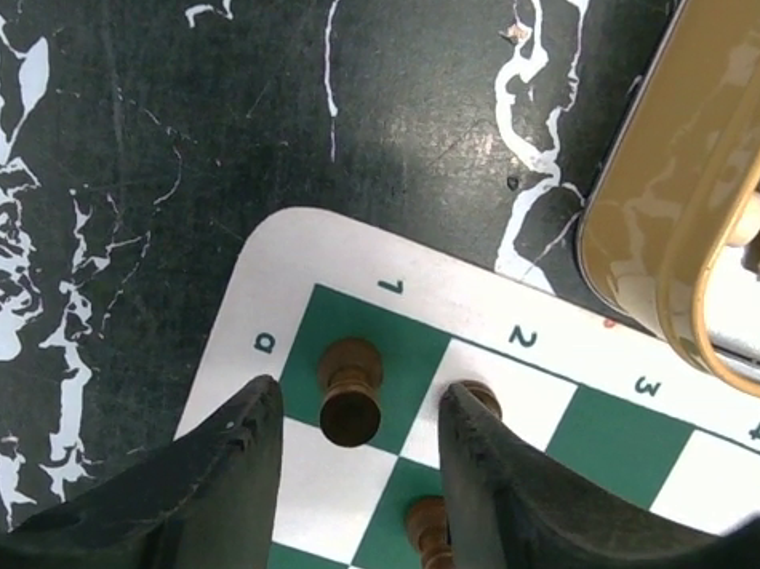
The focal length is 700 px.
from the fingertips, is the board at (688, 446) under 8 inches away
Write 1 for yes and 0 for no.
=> 1
